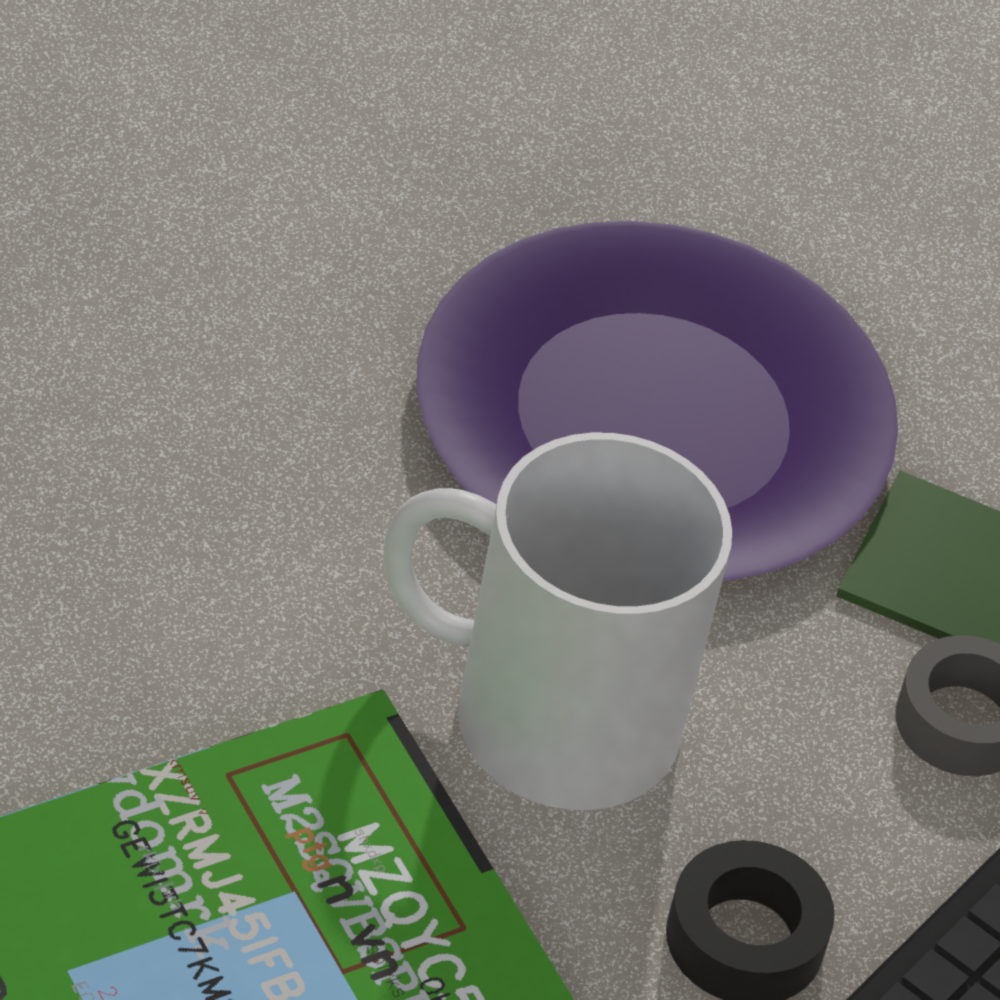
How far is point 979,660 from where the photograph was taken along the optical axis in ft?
5.018

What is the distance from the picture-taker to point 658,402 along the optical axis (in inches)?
63.32

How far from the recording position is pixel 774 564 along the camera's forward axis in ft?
5.084

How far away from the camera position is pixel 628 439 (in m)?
1.455

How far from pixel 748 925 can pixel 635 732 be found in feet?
0.249

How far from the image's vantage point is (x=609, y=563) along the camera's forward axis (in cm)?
150.1

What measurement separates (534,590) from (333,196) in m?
0.301

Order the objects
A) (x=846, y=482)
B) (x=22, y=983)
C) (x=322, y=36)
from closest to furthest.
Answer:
1. (x=22, y=983)
2. (x=846, y=482)
3. (x=322, y=36)

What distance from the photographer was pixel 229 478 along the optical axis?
1.562 metres

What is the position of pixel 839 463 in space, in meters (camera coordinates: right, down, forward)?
(0.125, -0.013, 1.590)

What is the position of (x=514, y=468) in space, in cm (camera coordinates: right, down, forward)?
(0.5, -1.0, 143.9)

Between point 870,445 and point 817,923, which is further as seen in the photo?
point 870,445

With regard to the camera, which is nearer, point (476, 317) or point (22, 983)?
point (22, 983)

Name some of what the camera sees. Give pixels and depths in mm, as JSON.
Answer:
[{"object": "mug", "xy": [561, 656], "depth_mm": 1425}]

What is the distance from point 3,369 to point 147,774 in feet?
0.656

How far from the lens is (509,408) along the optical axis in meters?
1.595

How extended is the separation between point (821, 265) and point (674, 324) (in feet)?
0.239

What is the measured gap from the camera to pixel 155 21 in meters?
1.715
